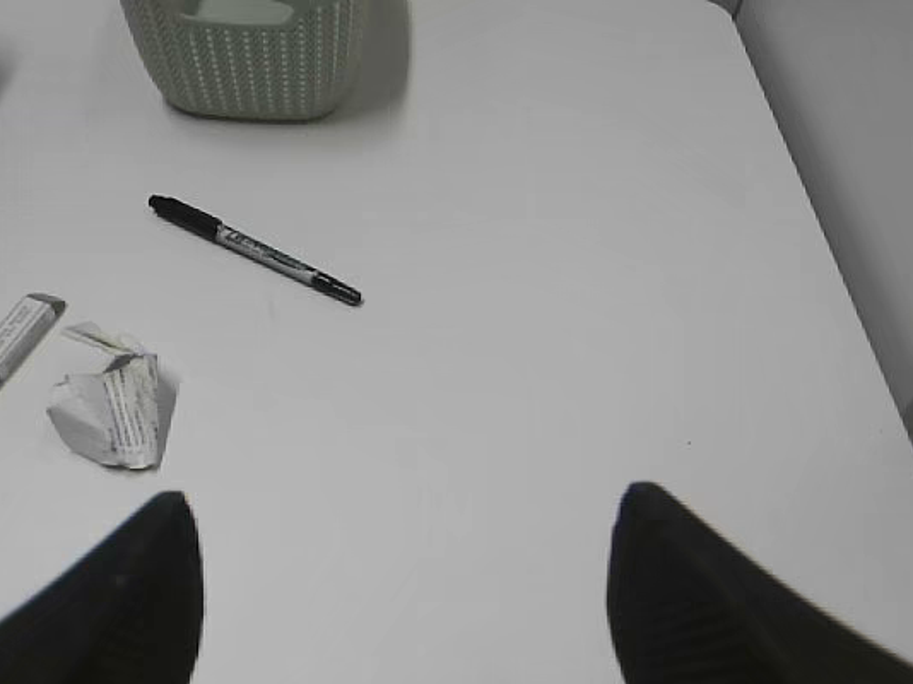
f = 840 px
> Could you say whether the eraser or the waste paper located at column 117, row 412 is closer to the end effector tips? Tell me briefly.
Go with the waste paper.
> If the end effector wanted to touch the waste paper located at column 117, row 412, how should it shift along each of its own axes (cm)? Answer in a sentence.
The gripper should go 12.9 cm to the left, 9.8 cm down and 24.3 cm forward.
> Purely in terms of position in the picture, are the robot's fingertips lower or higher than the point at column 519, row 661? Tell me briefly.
In the picture, the robot's fingertips appear higher than the point at column 519, row 661.
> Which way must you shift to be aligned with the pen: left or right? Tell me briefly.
Left!
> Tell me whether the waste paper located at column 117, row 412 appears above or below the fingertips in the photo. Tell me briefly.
In the photo, the waste paper located at column 117, row 412 is above the fingertips.
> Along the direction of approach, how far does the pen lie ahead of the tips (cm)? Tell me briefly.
35.0 cm more.
